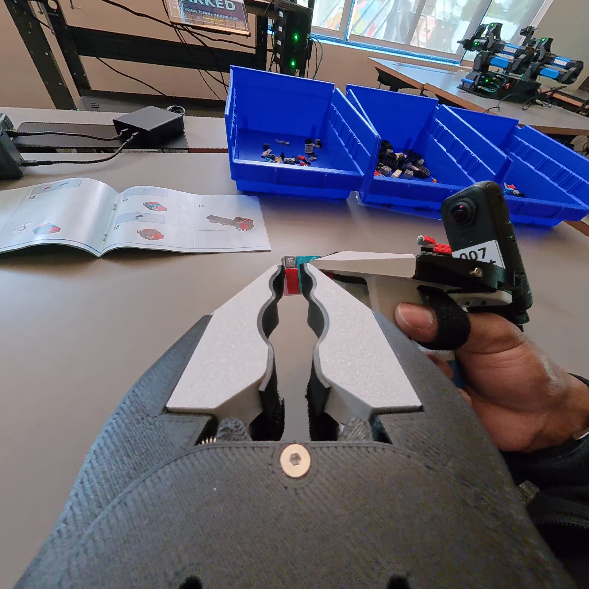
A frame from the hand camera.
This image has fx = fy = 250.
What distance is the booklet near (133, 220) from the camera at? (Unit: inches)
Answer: About 12 in
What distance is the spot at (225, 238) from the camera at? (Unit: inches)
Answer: About 13 in
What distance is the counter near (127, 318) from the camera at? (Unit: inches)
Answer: About 9 in
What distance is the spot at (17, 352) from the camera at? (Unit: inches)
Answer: About 8 in
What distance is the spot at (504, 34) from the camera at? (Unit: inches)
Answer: About 109 in
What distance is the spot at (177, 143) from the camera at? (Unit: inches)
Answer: About 18 in
